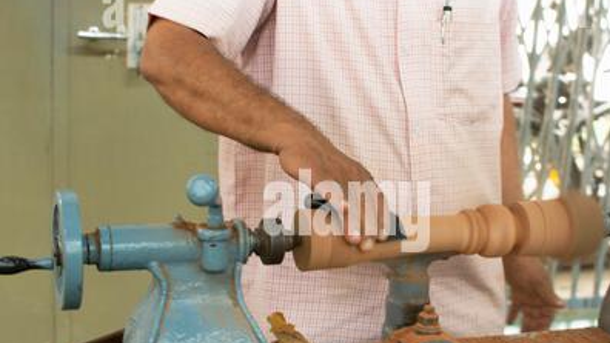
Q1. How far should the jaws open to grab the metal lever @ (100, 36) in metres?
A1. About 0.02 metres.

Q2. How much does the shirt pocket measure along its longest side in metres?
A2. About 0.16 metres.

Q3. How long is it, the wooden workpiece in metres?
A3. About 0.34 metres.

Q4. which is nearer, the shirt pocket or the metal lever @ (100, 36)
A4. The shirt pocket.

